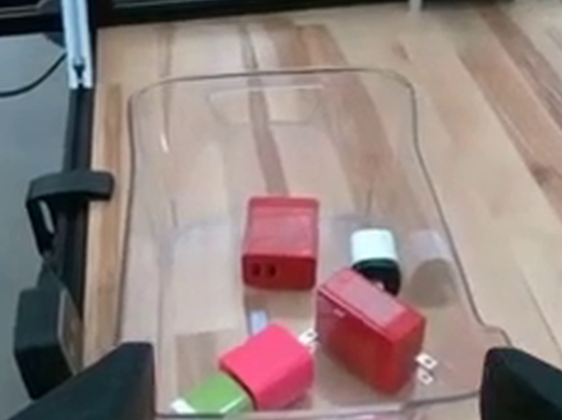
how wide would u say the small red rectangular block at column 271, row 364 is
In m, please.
0.04
